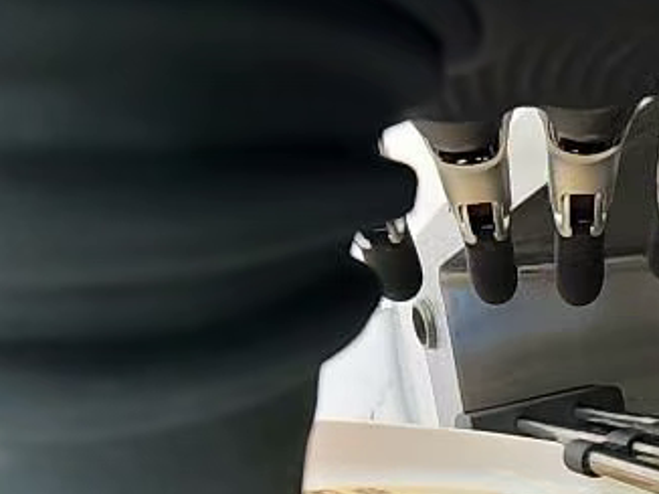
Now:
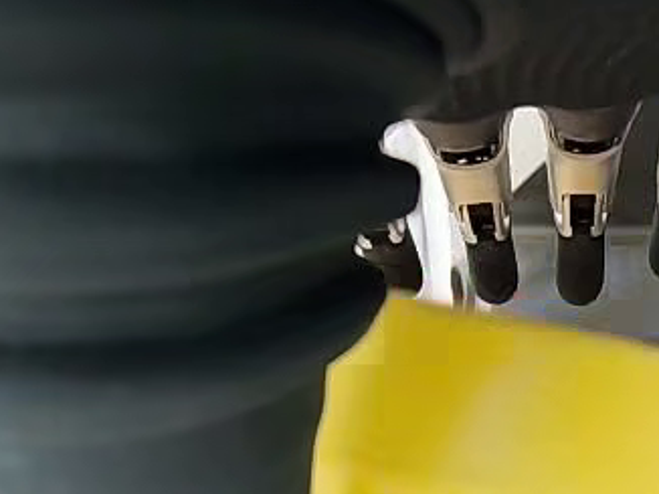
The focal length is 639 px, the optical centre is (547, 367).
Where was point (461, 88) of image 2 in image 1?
on the gripper
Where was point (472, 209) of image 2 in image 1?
on the gripper
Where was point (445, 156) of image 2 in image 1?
on the gripper
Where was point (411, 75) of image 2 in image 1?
on the gripper
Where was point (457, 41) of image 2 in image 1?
on the gripper
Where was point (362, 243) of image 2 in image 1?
on the gripper
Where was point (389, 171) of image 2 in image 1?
on the gripper
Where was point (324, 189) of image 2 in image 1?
on the gripper
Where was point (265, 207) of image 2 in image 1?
on the gripper
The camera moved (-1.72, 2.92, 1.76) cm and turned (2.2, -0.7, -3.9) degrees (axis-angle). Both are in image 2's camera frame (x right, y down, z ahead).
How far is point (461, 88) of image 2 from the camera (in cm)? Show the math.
Same point in image 1: it moves with the camera, so can't triangulate
Estimated depth ≈ 9.2 cm
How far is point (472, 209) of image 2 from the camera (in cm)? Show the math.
Same point in image 1: it moves with the camera, so can't triangulate
Estimated depth ≈ 16.4 cm
